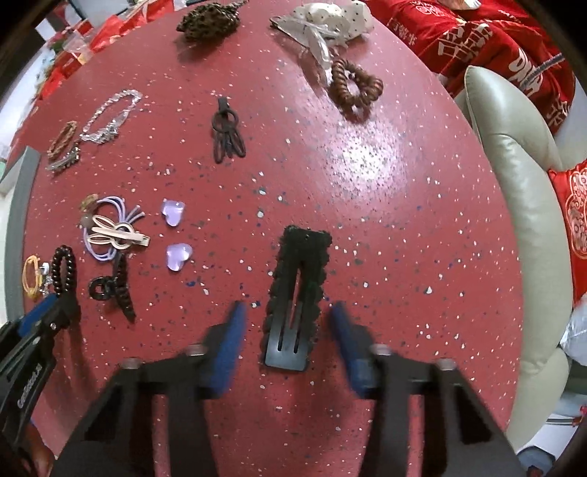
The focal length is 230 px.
point (195, 117) depth (from camera)	14.5 cm
point (316, 174) depth (from camera)	13.7 cm
point (194, 165) depth (from camera)	13.9 cm
point (255, 328) depth (from camera)	12.5 cm
point (127, 293) depth (from camera)	12.4 cm
point (291, 142) depth (from camera)	14.0 cm
